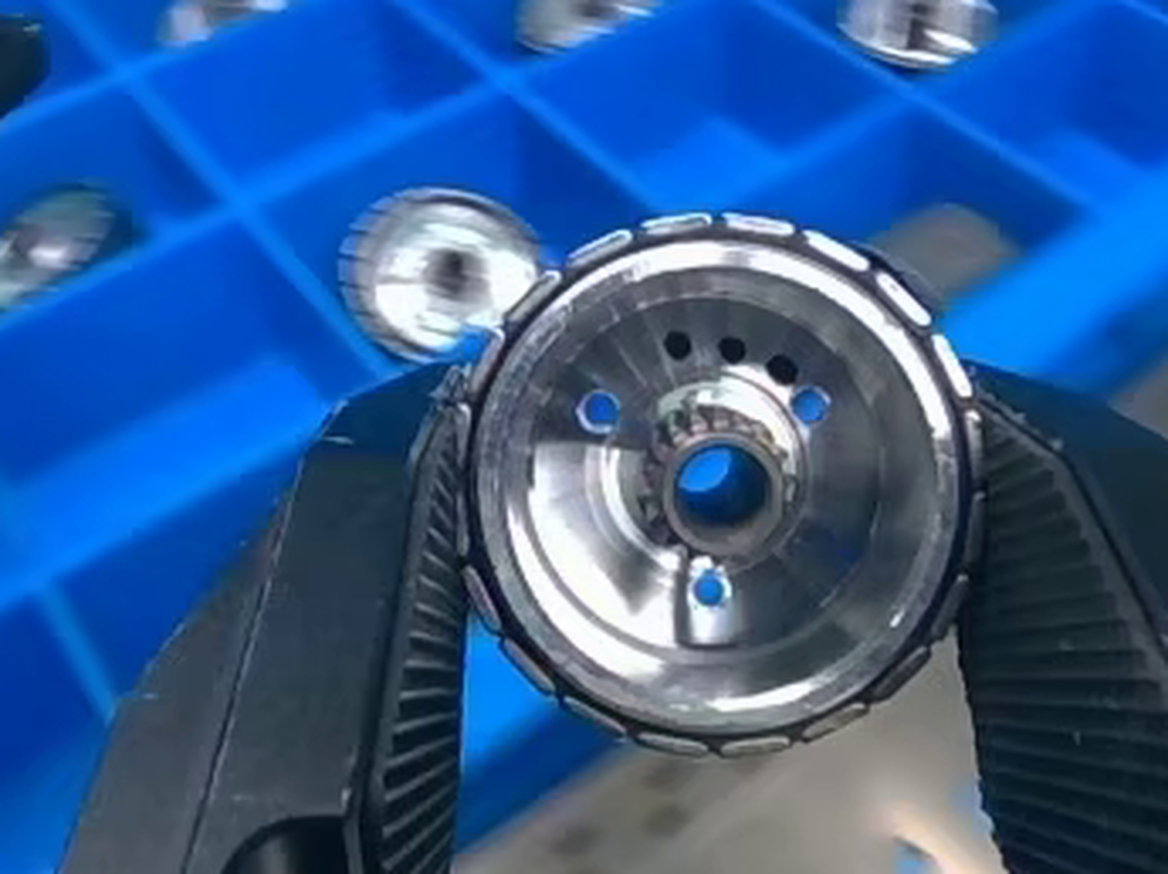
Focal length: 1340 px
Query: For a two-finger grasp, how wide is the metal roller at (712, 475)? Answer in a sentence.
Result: I'd estimate 1.3 inches.
